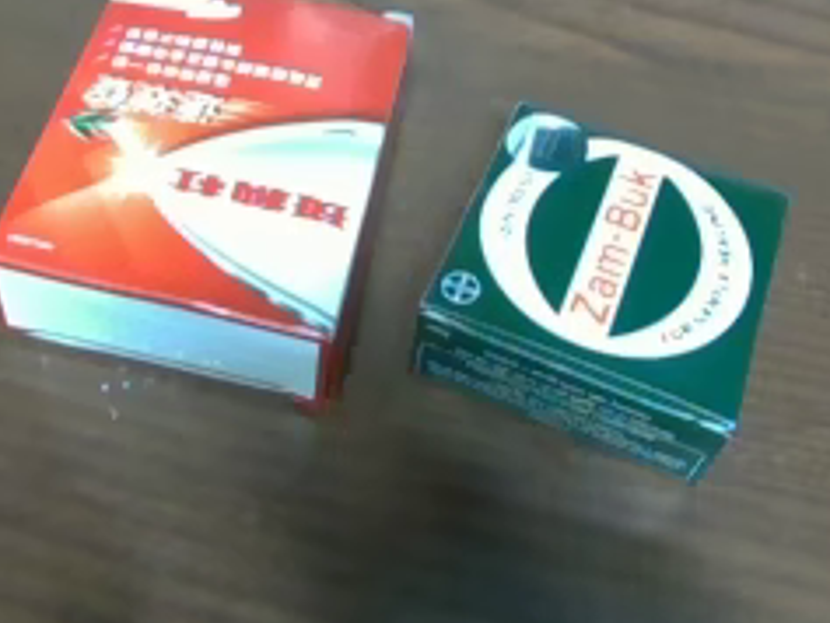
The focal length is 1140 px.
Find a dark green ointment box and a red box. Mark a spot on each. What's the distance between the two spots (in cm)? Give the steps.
Dark green ointment box: pixel (600, 278), depth ≈ 22.7 cm
Red box: pixel (173, 250), depth ≈ 22.3 cm
Offset across the image ≈ 8.5 cm
Depth offset = 22.7 - 22.3 = 0.4 cm
Distance = √(offset across the image² + depth offset²) = √(8.5² + 0.4²) = 8.5 cm
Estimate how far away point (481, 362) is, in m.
0.23
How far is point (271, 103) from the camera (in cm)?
24.6
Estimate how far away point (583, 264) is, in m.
0.23
